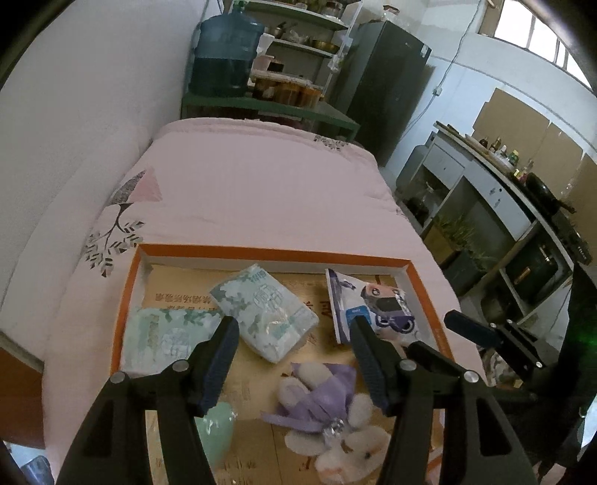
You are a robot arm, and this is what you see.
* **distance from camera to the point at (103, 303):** 15.0 cm.
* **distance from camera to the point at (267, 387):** 15.5 cm.
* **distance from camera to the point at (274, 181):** 34.7 cm.
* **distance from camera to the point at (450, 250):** 109.0 cm.
